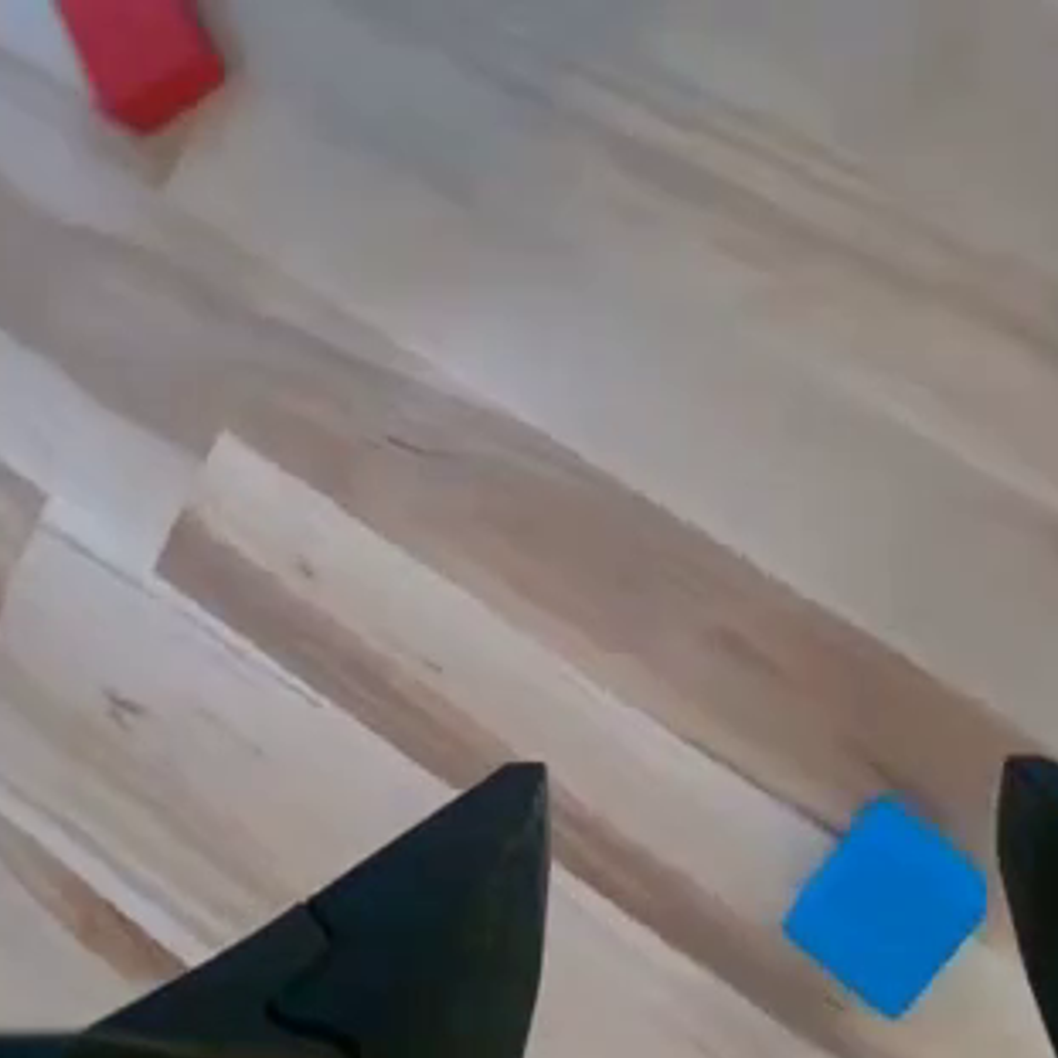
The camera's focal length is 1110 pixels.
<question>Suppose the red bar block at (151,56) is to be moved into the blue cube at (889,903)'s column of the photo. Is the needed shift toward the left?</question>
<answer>no</answer>
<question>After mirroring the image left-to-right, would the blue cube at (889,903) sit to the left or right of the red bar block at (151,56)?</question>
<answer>left</answer>
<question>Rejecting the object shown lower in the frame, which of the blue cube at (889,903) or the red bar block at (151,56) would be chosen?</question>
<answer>the red bar block</answer>
